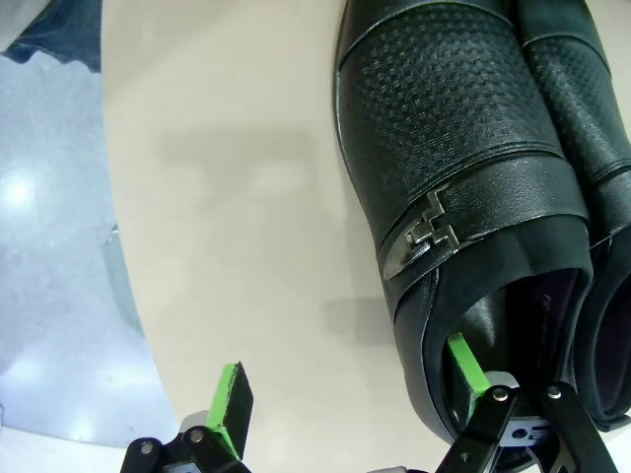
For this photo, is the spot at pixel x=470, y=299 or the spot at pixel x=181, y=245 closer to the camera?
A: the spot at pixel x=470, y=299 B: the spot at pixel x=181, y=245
A
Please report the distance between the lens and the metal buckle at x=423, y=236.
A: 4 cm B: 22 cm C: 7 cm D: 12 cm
D
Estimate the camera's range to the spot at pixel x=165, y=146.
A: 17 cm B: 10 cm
A
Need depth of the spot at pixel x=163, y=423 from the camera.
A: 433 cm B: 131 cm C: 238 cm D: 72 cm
B
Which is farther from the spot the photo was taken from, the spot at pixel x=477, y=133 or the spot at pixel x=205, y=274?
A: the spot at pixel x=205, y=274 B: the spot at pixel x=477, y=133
A
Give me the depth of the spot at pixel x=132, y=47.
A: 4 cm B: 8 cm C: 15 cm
C
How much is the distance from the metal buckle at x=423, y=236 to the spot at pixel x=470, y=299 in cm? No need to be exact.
3 cm
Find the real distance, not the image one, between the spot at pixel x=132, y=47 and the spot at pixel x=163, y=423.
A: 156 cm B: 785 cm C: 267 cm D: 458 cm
A
